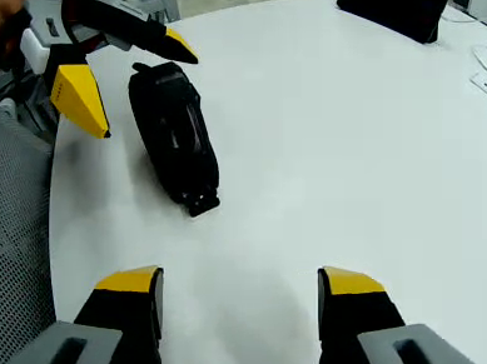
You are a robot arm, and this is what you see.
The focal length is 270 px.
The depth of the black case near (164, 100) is 16.3 centimeters.
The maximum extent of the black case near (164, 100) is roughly 10.9 centimeters.
